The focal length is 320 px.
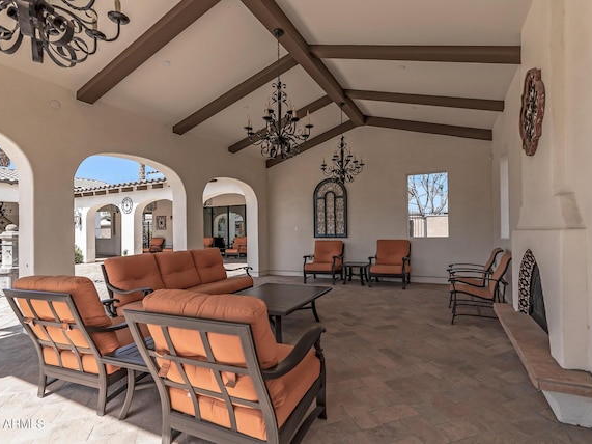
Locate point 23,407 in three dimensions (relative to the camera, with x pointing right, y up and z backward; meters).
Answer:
(-1.94, -1.32, -2.35)

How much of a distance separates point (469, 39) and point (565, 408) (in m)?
3.50

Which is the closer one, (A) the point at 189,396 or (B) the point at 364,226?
(A) the point at 189,396

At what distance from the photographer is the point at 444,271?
686 cm

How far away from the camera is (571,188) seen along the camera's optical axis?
226 cm

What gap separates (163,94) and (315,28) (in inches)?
99.7

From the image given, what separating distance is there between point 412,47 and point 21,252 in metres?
5.37

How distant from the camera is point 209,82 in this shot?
196 inches

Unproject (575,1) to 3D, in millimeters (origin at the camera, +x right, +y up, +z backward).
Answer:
(1915, 1505, -2166)

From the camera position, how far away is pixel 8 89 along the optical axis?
3.76m

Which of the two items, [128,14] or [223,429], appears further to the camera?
[128,14]

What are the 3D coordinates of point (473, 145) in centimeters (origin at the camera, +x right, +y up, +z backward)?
(367, 157, -661)

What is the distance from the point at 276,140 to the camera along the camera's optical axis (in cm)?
405

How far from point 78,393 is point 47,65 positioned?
372 cm

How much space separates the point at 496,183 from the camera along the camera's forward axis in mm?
5847

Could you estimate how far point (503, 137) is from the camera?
16.3ft

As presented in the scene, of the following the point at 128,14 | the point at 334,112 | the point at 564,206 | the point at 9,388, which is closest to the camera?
the point at 564,206

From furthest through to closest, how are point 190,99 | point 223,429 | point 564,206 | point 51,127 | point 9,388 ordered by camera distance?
point 190,99 > point 51,127 > point 9,388 > point 564,206 > point 223,429

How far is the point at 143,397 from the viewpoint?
2.43 metres

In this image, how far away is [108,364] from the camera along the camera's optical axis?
2.22 m

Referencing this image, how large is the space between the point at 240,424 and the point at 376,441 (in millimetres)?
864

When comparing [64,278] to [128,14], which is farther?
[128,14]

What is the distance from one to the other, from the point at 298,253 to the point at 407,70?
5.15 m
